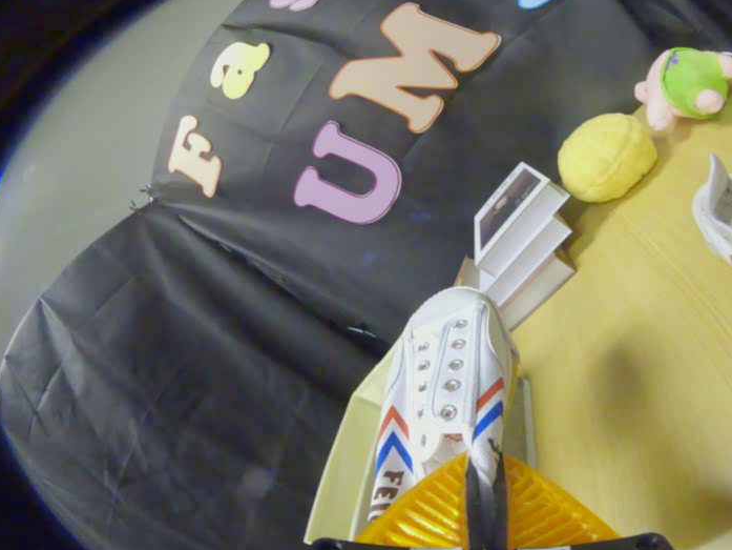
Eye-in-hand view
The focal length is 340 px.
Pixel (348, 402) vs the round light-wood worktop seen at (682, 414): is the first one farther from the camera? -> Yes
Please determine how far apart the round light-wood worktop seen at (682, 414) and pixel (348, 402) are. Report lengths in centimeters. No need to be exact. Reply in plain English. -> Close to 103 cm.
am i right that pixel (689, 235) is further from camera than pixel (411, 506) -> Yes
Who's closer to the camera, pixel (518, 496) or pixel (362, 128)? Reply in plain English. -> It's pixel (518, 496).
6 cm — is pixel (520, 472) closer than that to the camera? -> No
